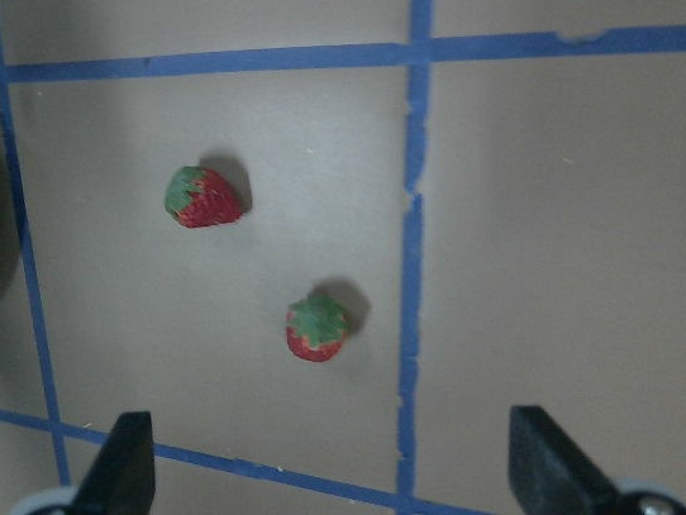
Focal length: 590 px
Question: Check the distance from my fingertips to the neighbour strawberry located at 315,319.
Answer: 0.12 meters

